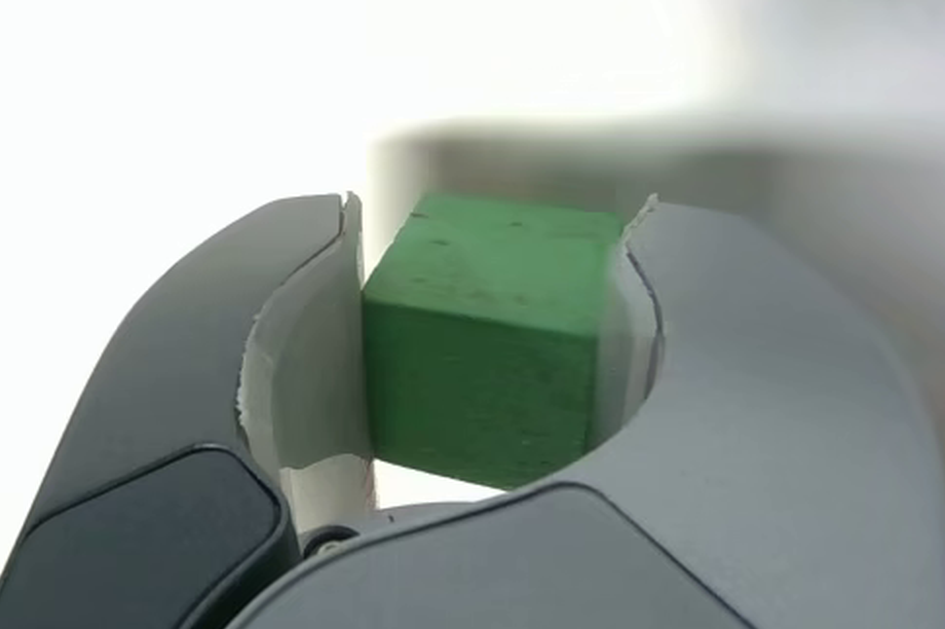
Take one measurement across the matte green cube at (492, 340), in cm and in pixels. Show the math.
True span ≈ 3.4 cm
Edges: (364, 322), (595, 356)
Span in pixels = √((595 − 364)² + (356 − 322)²) = 233 px
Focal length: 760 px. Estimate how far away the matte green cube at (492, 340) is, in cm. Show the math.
Depth = focal length × true span / span in pixels = 760 × 3.4 / 233 = 11.1 cm
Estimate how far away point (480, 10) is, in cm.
14.0
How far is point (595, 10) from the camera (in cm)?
13.3
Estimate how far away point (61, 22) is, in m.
0.17
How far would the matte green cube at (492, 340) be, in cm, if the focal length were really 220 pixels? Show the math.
Depth = focal length × true span / span in pixels = 220 × 3.4 / 233 = 3.2 cm
